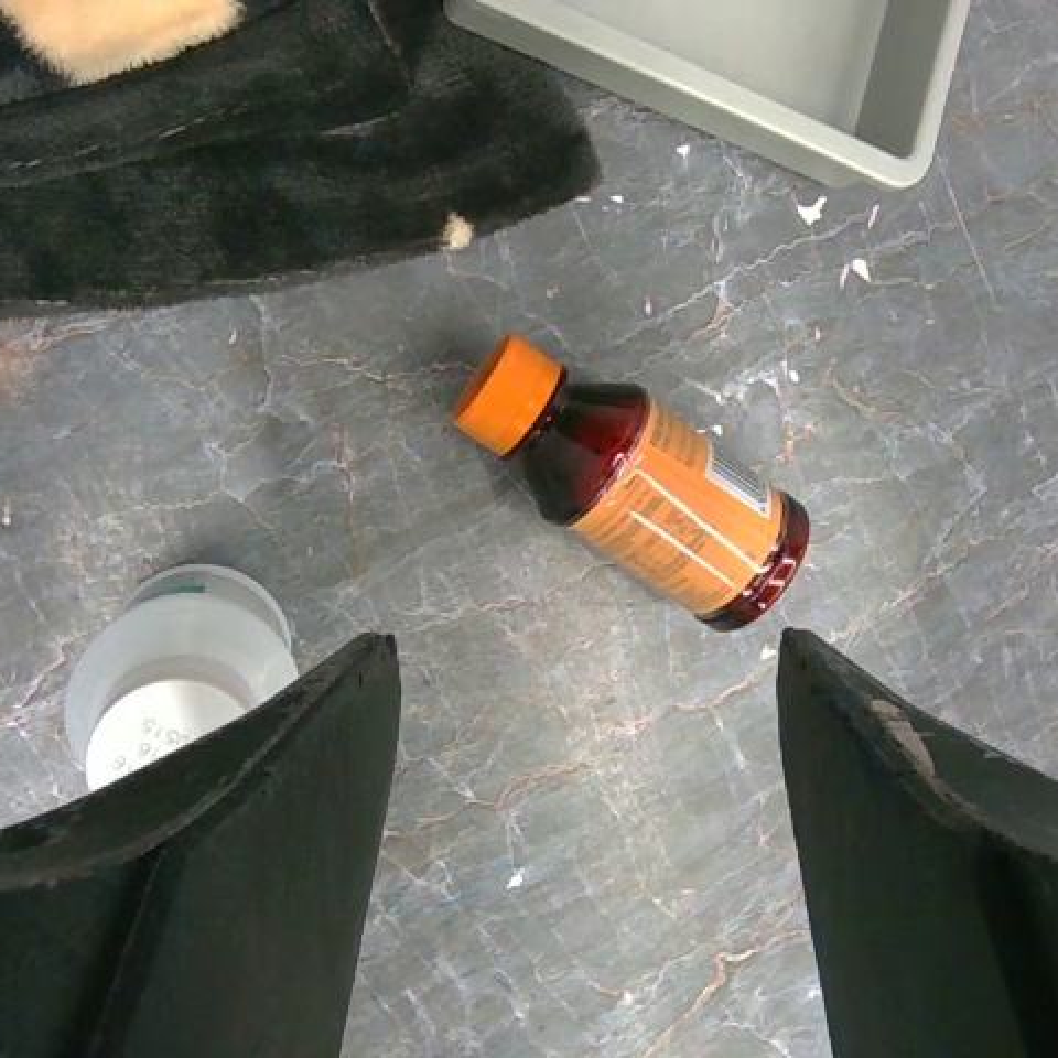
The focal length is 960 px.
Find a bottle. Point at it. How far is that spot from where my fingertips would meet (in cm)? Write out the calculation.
Where the fingertips would meet: pixel (584, 651), depth ≈ 14.9 cm
Bottle: pixel (651, 494), depth ≈ 24.5 cm
Forward = object depth − fingertip depth = 24.5 − 14.9 = 9.6 cm
Right of the fingertips ≈ 1.6 cm
Down from the fingertips ≈ -2.8 cm
Total distance = √(forward² + right² + down²) = √(9.6² + 1.6² + (-2.8)²) = 10.1 cm
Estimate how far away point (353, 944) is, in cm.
12.0
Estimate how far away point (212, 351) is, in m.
0.250
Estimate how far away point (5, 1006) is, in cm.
5.4
